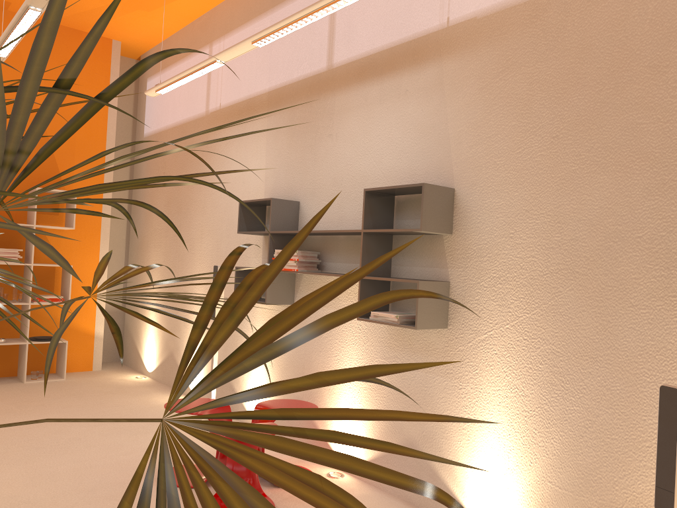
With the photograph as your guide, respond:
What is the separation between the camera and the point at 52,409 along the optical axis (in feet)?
16.6

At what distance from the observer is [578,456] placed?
8.74 feet

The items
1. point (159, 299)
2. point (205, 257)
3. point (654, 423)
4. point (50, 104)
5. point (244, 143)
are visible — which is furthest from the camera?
point (205, 257)

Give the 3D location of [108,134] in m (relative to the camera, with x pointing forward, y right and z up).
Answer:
(6.81, -2.67, 1.39)

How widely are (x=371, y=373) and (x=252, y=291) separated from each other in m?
0.28

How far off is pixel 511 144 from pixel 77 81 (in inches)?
213

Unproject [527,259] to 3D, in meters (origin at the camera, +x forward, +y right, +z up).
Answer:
(2.92, 0.94, -0.03)

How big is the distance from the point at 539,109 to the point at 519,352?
3.98 feet

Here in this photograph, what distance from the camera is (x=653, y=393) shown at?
2.43 metres

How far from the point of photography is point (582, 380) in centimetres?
267

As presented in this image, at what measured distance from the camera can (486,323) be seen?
309cm

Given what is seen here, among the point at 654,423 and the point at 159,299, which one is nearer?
the point at 159,299

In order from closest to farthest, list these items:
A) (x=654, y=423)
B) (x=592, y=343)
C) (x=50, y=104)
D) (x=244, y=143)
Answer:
(x=50, y=104) < (x=654, y=423) < (x=592, y=343) < (x=244, y=143)

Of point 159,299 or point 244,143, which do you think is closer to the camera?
point 159,299

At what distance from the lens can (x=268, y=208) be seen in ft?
15.8

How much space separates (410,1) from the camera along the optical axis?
3.66 metres

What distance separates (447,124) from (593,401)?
1.67 m

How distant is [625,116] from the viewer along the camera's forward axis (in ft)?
8.46

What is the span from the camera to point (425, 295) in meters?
1.13

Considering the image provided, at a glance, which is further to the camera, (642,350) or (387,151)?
(387,151)

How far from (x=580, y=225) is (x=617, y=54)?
30.6 inches

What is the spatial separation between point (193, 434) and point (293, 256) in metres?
3.12

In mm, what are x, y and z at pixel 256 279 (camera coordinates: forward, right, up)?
(1241, -174, -54)
